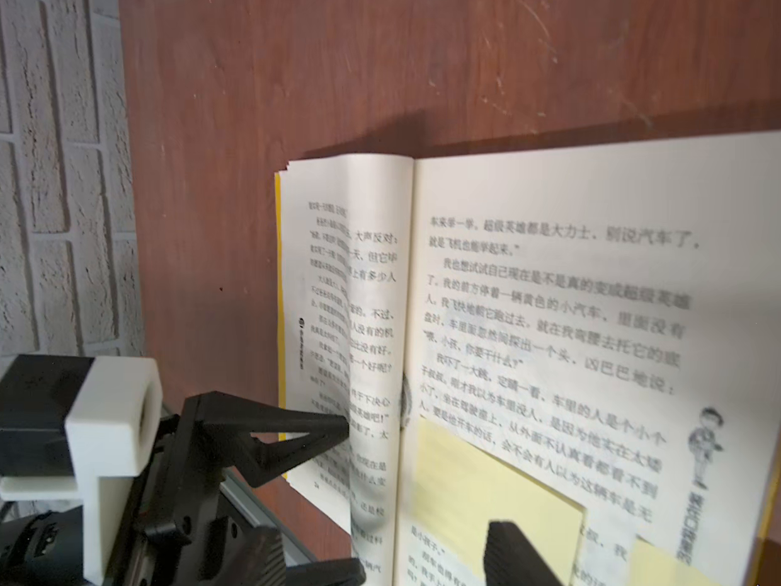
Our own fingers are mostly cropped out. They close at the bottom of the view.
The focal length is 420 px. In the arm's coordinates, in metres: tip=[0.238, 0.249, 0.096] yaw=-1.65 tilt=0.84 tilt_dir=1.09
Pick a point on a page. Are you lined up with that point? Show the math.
Page: pixel (615, 272)
Going straight down, the gripper lands at: (557, 431)
Error right in the image: about 0.015 m
Error up in the image: about 0.054 m
Image right, in the arm's axes = (cos(yaw), sin(yaw)) = (cos(-1.65), sin(-1.65)) = (-0.079, -0.997)
Image up, in the arm's axes = (-sin(yaw), cos(yaw)) = (0.997, -0.079)
Move = error right * image right + error up * image up = 0.015 * (-0.079, -0.997) + 0.054 * (0.997, -0.079) = (0.053, -0.019) m
New position = tip + move = (0.238, 0.249) + (0.053, -0.019) = (0.291, 0.230) m
Distance to move = sqrt(0.053^2 + (-0.019)^2) = 0.056 m
Lined up (within 0.02 m)? 0.056 >= 0.02, so no
